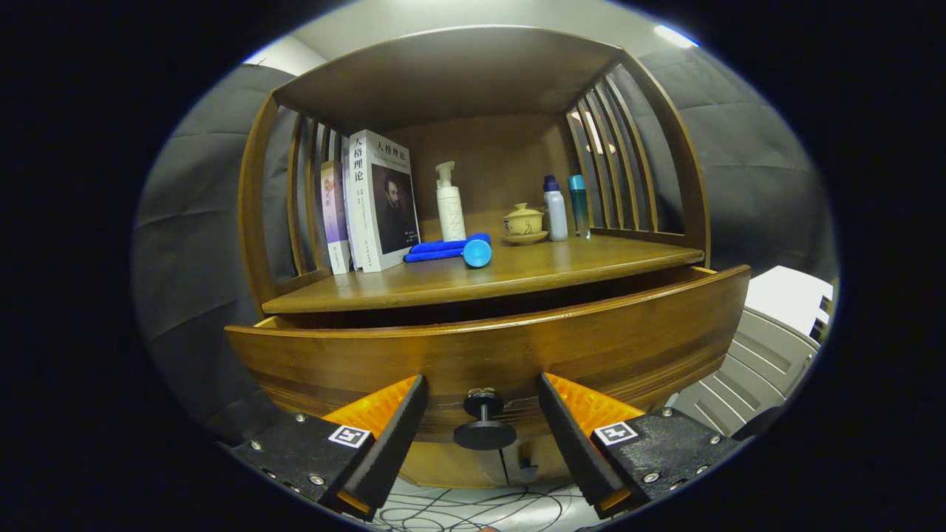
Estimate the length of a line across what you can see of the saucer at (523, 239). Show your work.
True size ≈ 7.7 cm
Edge pixels: (503, 241), (546, 236)
Apparent size = √((546 − 503)² + (241 − 236)²) = 43 px
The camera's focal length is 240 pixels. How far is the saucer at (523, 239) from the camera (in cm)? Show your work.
Distance from the camera = focal length × true size ÷ apparent size = 240 × 7.7 ÷ 43 = 43.0 cm
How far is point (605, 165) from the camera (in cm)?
37.9
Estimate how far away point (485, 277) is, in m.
0.223
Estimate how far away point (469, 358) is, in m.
0.143
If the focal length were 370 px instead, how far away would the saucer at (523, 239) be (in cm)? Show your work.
Distance from the camera = focal length × true size ÷ apparent size = 370 × 7.7 ÷ 43 = 66.3 cm
